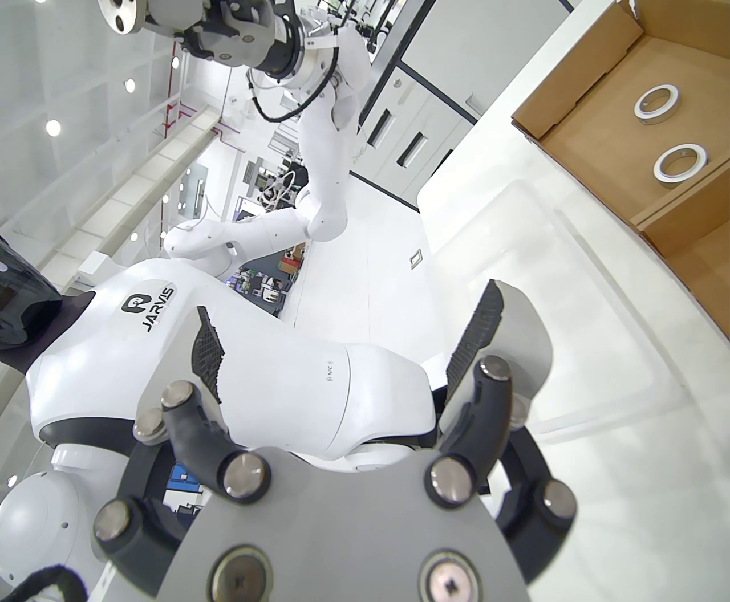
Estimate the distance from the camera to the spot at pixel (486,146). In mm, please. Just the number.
607
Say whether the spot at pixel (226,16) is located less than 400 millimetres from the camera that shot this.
Yes
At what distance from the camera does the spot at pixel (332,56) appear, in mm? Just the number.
317
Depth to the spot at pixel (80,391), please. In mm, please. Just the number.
300
